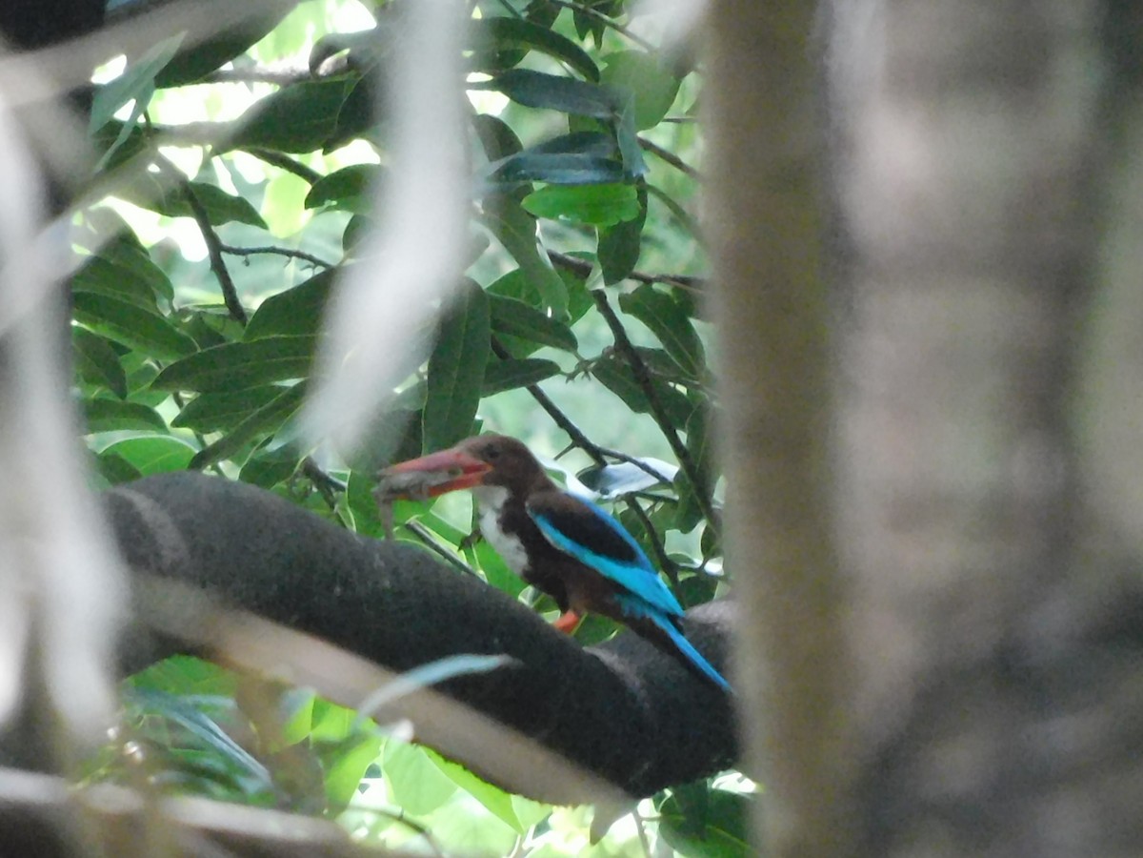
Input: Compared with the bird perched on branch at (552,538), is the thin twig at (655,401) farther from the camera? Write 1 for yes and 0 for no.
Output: 0
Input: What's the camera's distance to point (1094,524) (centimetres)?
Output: 62.2 cm
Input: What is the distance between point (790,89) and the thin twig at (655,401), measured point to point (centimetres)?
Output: 68.4 cm
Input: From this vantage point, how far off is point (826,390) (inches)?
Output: 24.4 in
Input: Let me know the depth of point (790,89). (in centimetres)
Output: 61.3 cm
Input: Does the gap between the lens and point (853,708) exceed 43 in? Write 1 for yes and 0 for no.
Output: 0
